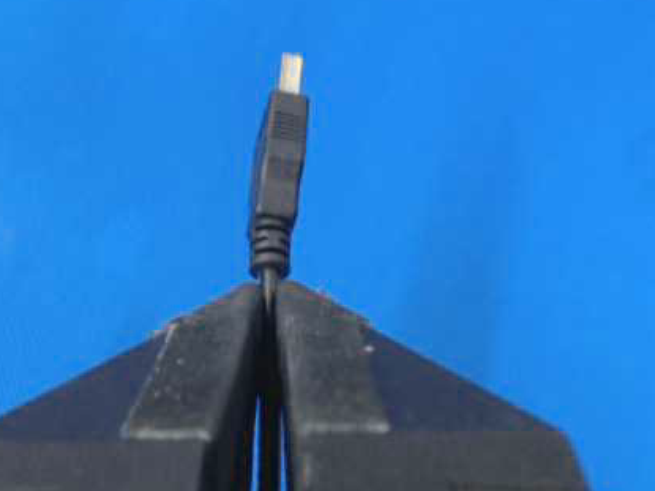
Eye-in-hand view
Input: Straight-line distance, the surface at column 38, row 452 to the surface at column 557, row 97? Use inches. Leave out the unit.
Output: 8.3
Input: Depth of the surface at column 512, row 483 from the viewer? Use inches. Leave out the unit.
Output: 3.3
Input: closer one? the surface at column 38, row 452 / the surface at column 68, row 343
Output: surface at column 38, row 452
Input: The surface at column 633, row 251 from the surface at column 619, row 212, distance? Use inches. Leave out the unit.
Output: 0.4
Input: How far off is the surface at column 538, row 54 from whoever took this picture? Use inches. Leave out the unit.
Output: 10.9
Input: From this vantage point, how far off is the surface at column 557, row 97? Use inches. Leave out the unit.
Output: 10.7
Input: What's the straight distance from the surface at column 538, row 54 over to the surface at column 512, row 483? Use inches. Leave out the unit.
Output: 8.3
Input: the depth at the surface at column 633, row 251? Use inches. Leave out the unit.
Output: 9.9
